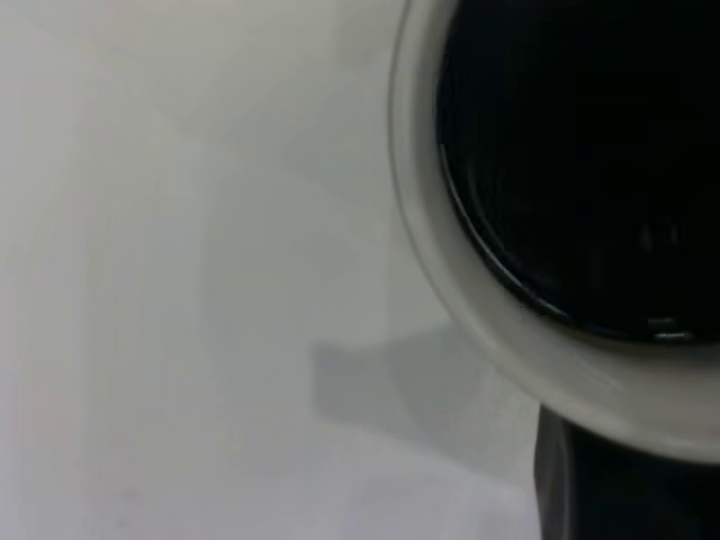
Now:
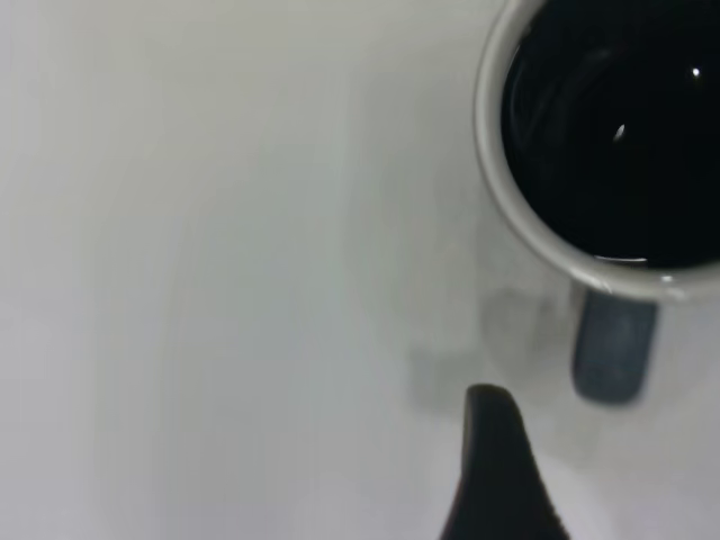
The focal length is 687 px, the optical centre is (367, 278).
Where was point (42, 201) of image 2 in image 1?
out of view
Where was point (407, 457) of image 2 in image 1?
out of view
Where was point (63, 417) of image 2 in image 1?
out of view
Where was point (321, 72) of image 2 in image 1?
out of view
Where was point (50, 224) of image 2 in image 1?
out of view
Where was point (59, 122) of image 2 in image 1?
out of view
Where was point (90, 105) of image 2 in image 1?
out of view
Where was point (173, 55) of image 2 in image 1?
out of view
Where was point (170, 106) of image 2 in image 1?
out of view
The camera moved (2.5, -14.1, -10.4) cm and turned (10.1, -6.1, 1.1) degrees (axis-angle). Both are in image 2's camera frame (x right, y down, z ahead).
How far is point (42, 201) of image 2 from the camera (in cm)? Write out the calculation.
Match in image 1: out of view, so can't triangulate
Estimated depth ~ 33.3 cm
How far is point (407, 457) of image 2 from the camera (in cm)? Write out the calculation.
Match in image 1: out of view, so can't triangulate
Estimated depth ~ 29.1 cm
